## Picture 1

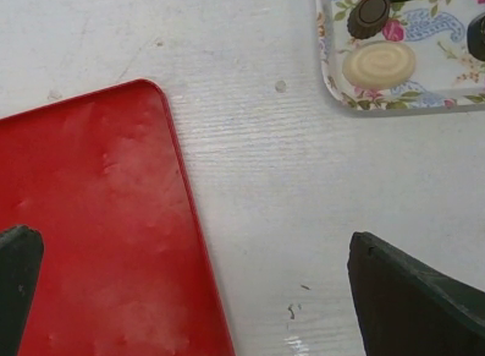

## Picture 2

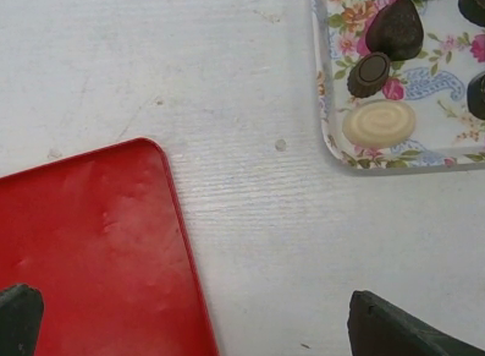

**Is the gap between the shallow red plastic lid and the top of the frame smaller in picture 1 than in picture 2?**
Yes

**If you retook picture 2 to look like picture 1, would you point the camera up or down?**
Down

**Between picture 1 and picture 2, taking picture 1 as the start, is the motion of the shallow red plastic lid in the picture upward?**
No

